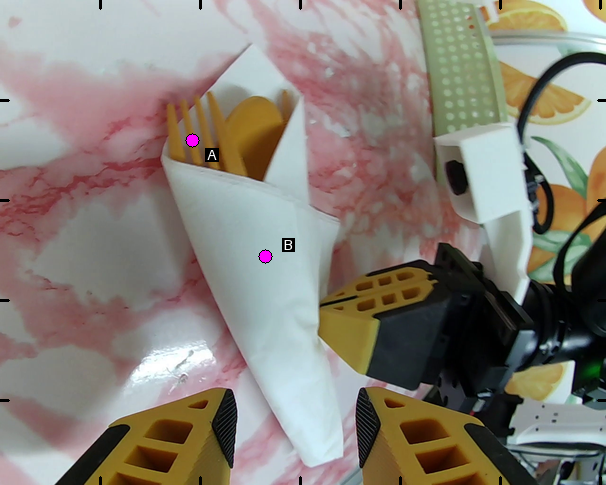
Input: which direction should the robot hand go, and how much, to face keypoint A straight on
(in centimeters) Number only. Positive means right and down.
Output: -2.7, -6.8
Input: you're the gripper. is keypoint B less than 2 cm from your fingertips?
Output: No
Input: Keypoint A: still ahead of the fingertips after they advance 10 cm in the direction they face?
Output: No
